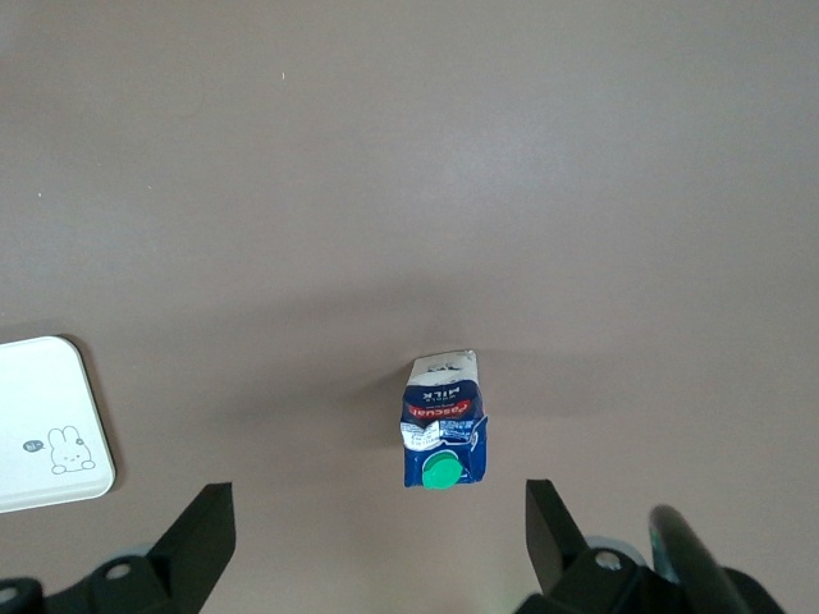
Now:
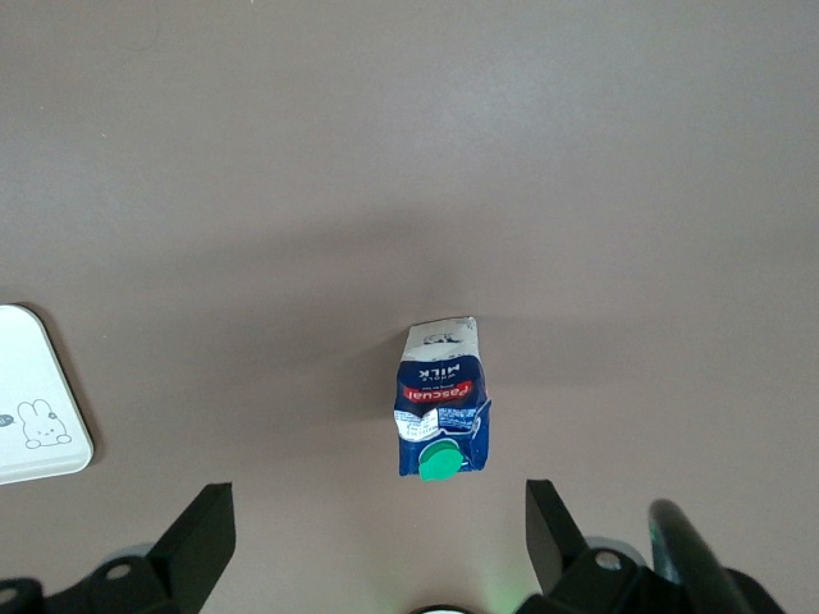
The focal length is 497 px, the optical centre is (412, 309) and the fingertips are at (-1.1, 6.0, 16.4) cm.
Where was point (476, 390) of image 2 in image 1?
[474, 408]
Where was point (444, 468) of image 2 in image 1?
[445, 477]
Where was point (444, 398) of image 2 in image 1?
[445, 414]
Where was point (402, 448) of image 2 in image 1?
[407, 458]
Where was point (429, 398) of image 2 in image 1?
[431, 415]
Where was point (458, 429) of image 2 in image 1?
[457, 440]
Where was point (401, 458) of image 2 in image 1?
[406, 468]
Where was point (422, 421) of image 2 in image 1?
[426, 432]
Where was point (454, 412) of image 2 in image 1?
[454, 424]
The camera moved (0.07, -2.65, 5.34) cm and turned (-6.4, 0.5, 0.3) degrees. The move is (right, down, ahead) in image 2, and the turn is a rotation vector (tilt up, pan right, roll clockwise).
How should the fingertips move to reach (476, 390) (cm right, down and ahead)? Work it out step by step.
Same point in image 1: (474, 408)
Lens distortion: small
With the camera's turn undone = (474, 408) rotated by (6.4, -0.5, -0.3) degrees = (469, 351)
Disparity in y = 351 - 390 = -39 px
Pixels from centre = 351 - 309 = 42 px
Depth = (focal length · move down - pixels from centre · move ahead) / disparity = (497 · (-2.65) - 42 · 5.34) / (-39) = (-1317.05 - 224.28) / (-39) = -1541.33 / (-39) = 39.5 cm
Right of the camera = (x - centre x) · depth / focal length = (476 - 412) · 39.5 / 497 = 5.1 cm
Down from the camera = (y - centre y) · depth / focal length = (390 - 309) · 39.5 / 497 = 6.4 cm
Offset = (right, down, depth) - fingertips = (5.1, 6.4, 39.5) - (-1.1, 6.0, 16.4) = (6.2, 0.4, 23.1) cm
Would closing now pinch that exact spot? no
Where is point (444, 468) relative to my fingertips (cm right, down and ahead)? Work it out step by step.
Same point in image 1: (445, 477)
Lens distortion: small
With the camera's turn undone = (445, 477) rotated by (6.4, -0.5, -0.3) degrees = (440, 417)
Disparity in y = 417 - 468 = -51 px
Pixels from centre = 417 - 309 = 108 px
Depth = (focal length · move down - pixels from centre · move ahead) / disparity = (497 · (-2.65) - 108 · 5.34) / (-51) = (-1317.05 - 576.72) / (-51) = -1893.77 / (-51) = 37.1 cm
Right of the camera ≈ 2.4 cm
Down from the camera ≈ 12.0 cm
Offset = (right, down, depth) - fingertips = (2.4, 12.0, 37.1) - (-1.1, 6.0, 16.4) = (3.5, 6.0, 20.7) cm
Would closing now pinch that exact spot? no
